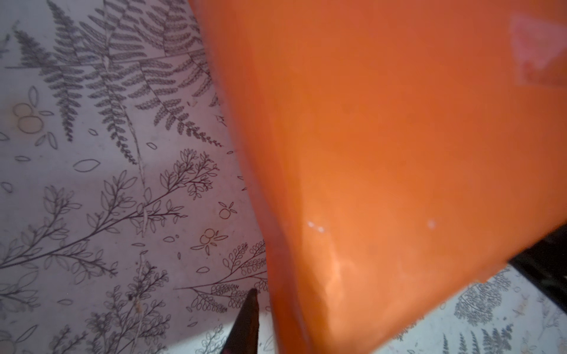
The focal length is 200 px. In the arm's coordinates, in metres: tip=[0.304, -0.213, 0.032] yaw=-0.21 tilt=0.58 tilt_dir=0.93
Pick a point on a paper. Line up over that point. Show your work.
Paper: pixel (133, 252)
Where the gripper would land: (262, 280)
Offset right in the image ≈ -0.067 m
Offset up in the image ≈ 0.020 m
Image right, in the arm's axes = (cos(yaw), sin(yaw)) = (cos(-0.21), sin(-0.21)) = (0.978, -0.208)
Image up, in the arm's axes = (-sin(yaw), cos(yaw)) = (0.208, 0.978)
Move = offset right · image right + offset up · image up = -0.067 · (0.978, -0.208) + 0.020 · (0.208, 0.978) = (-0.061, 0.033) m
Target = tip + move = (0.304, -0.213) + (-0.061, 0.033) = (0.243, -0.180) m
Distance to move = √((-0.061)² + 0.033²) = 0.069 m
Already lined up (within 0.02 m)? 0.069 ≥ 0.02, so no
